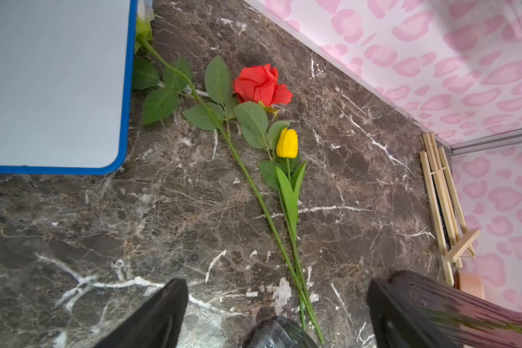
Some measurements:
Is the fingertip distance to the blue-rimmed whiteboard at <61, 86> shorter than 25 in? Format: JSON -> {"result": true}
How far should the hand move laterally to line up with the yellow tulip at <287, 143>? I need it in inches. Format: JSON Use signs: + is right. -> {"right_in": 0.6}
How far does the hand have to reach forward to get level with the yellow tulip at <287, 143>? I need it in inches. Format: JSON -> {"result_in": 9.1}
